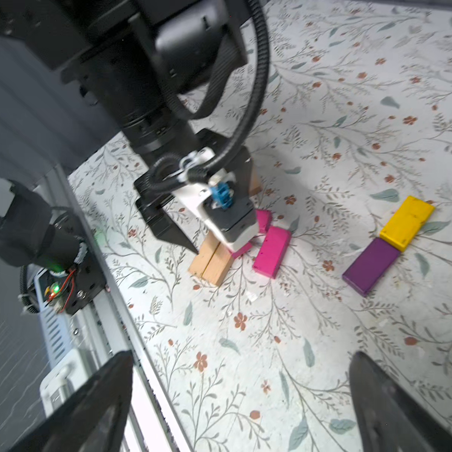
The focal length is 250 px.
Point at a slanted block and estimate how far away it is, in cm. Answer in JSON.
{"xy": [270, 256], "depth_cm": 32.0}
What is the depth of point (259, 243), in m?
0.350
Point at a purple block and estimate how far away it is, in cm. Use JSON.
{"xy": [378, 256], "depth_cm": 28.0}
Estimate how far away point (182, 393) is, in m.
0.293
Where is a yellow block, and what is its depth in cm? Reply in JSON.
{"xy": [398, 232], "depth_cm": 28.5}
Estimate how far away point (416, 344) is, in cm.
24.5
